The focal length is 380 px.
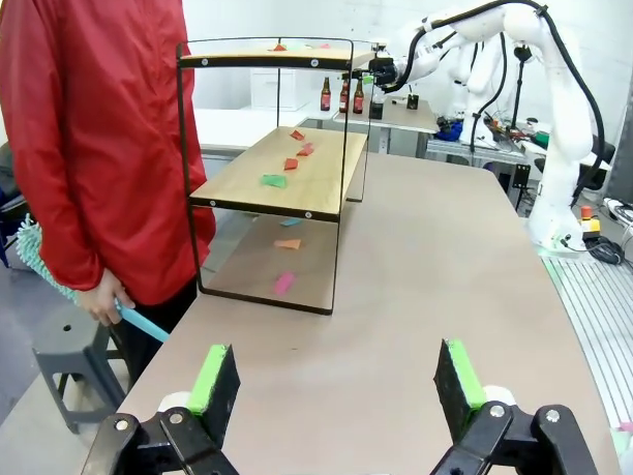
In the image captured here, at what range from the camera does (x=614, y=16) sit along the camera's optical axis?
89.73 inches

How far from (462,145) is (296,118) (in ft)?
3.249

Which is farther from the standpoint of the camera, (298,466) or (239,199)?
(239,199)

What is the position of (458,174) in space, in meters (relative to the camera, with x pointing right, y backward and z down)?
(0.432, -1.077, -0.193)

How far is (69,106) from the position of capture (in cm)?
49.3

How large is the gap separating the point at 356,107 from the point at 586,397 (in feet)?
6.922

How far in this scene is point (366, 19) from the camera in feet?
9.673

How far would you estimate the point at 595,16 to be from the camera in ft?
7.749

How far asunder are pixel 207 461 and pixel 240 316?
45.0cm

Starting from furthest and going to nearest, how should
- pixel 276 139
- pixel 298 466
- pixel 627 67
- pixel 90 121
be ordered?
pixel 627 67 > pixel 276 139 > pixel 90 121 > pixel 298 466

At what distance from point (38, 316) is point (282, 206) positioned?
6.054 feet

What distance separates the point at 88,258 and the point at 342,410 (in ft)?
1.659

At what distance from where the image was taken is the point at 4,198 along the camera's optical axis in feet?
5.296

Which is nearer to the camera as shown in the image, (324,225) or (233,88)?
(324,225)

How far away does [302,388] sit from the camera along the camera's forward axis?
41.3 centimetres

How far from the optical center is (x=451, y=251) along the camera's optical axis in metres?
0.688

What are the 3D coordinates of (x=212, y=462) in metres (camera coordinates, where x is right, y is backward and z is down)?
(-0.026, -0.079, 0.055)

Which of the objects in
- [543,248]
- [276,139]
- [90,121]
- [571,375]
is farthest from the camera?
[543,248]

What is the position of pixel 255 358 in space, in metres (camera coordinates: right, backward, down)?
(-0.076, -0.450, 0.151)

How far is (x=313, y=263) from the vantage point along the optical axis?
63.9 centimetres

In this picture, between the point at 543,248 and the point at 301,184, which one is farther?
the point at 543,248

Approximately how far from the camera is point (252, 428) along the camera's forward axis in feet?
1.185

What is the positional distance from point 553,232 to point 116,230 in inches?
43.47
